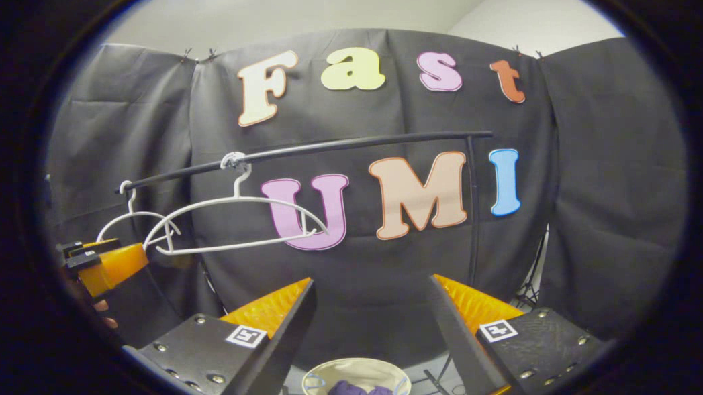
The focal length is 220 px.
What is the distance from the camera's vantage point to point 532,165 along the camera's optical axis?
694mm

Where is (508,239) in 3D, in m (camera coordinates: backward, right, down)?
(-0.734, 0.673, 0.216)

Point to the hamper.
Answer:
[356,369]

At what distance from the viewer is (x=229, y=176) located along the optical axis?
2.294 ft

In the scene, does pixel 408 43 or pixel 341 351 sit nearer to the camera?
pixel 408 43

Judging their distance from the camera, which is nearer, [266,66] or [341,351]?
[266,66]

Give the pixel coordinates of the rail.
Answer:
[313, 149]

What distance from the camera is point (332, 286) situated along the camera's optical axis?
0.754 meters

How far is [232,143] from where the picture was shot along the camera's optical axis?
0.697m

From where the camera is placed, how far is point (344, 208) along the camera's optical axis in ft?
2.382

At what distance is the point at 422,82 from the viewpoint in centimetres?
67.9

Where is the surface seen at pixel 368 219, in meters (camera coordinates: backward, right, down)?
(-0.730, 0.059, 0.086)

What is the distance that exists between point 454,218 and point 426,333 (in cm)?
68.0

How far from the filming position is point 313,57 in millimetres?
665

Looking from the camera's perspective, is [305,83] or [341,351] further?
[341,351]

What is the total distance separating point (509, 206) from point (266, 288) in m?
1.068

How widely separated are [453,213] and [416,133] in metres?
0.357

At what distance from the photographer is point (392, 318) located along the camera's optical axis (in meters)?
0.780

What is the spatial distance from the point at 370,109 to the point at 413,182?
32.1 cm
